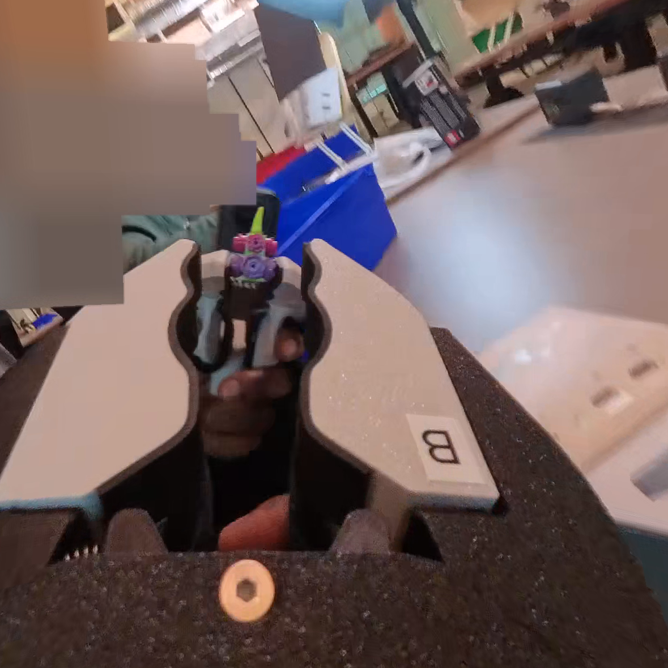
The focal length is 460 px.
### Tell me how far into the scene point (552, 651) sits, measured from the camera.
around 5.6 centimeters

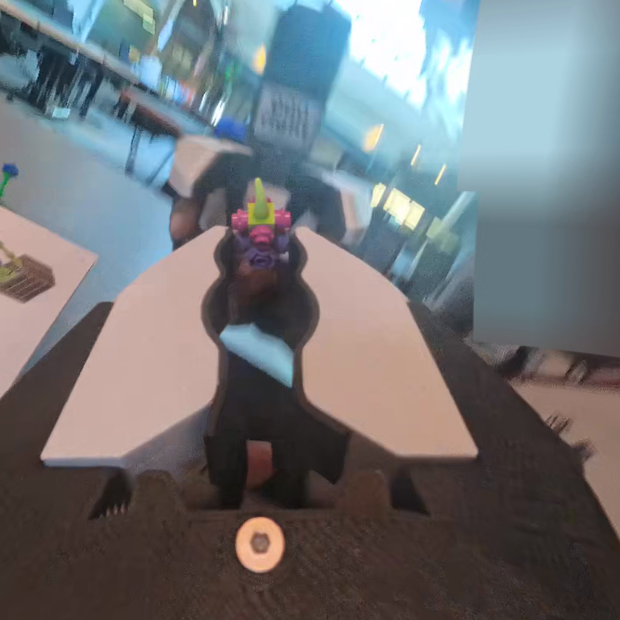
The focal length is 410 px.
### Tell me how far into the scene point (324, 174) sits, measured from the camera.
around 20.1 centimeters

